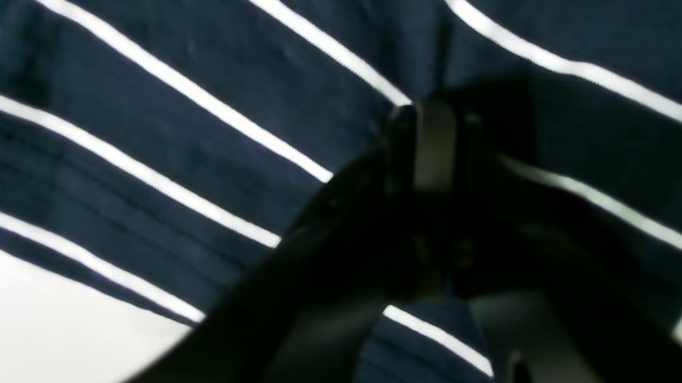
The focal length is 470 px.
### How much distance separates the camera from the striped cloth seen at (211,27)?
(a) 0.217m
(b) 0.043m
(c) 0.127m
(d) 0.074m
(c) 0.127m

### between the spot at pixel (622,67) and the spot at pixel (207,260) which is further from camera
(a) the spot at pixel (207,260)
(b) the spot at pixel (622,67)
(a) the spot at pixel (207,260)

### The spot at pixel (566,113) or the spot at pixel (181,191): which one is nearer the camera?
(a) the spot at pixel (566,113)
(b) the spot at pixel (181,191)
(a) the spot at pixel (566,113)

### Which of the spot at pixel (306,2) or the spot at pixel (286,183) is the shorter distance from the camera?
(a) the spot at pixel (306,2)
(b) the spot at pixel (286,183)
(a) the spot at pixel (306,2)

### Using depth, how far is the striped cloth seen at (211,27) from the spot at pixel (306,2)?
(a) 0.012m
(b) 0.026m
(b) 0.026m

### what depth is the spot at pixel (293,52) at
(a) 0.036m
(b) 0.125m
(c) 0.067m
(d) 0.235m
(b) 0.125m

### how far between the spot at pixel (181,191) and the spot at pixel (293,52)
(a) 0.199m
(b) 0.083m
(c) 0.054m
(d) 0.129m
(c) 0.054m

